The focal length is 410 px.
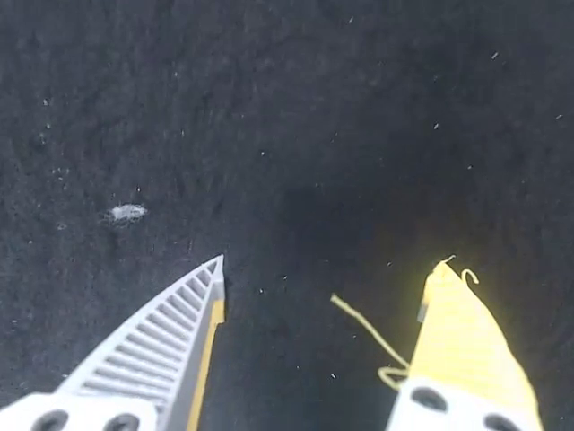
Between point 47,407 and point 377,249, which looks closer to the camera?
point 47,407

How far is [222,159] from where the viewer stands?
179 millimetres

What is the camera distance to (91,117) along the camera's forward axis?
17.4cm

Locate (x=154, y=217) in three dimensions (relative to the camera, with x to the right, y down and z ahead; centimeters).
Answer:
(-5.3, 0.3, 17.8)

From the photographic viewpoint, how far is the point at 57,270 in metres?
0.175

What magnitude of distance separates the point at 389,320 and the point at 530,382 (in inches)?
3.26

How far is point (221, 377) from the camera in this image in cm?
18.7

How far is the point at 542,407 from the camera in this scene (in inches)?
8.19

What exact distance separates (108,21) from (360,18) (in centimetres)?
11.0

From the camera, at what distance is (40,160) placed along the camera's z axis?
172 millimetres

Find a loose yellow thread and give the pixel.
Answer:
(372, 331)

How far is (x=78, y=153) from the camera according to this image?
0.174 meters

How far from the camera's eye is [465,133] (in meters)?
0.194

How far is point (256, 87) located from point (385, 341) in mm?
133

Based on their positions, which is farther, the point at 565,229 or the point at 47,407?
the point at 565,229

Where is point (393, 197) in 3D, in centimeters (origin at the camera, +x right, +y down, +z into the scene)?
(5.5, -0.6, 19.1)

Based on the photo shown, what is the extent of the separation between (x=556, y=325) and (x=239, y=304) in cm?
16.1
